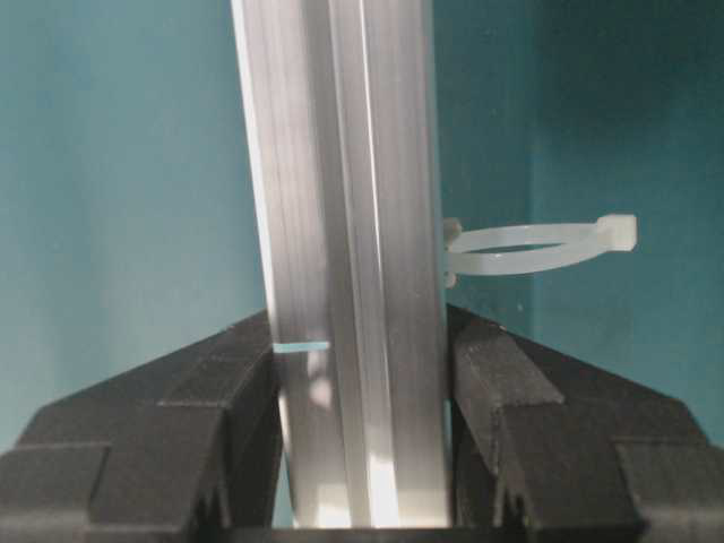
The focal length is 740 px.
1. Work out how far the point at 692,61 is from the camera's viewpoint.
20.8 cm
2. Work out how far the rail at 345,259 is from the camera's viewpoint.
11.1 cm
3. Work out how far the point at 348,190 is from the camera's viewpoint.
10.9 cm
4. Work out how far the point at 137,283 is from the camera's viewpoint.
22.3 cm
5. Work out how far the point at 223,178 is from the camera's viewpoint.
21.4 cm
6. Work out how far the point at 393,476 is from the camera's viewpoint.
11.8 cm
